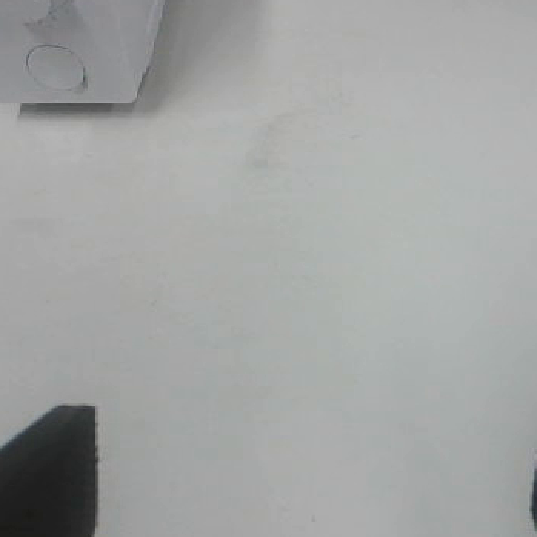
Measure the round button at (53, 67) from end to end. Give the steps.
Real size ~ 3.4 cm
Edge pixels: (26, 67), (83, 67)
Size in the image = 83 - 26 = 57 px
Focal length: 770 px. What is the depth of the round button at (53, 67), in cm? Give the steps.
Depth = focal length * real size / size in the image = 770 * 3.4 / 57 = 45.9 cm
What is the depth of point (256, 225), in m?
0.449
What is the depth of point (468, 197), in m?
0.461
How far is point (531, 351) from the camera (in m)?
0.389
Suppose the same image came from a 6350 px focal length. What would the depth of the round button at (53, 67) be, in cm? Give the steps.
Depth = focal length * real size / size in the image = 6350 * 3.4 / 57 = 378.8 cm
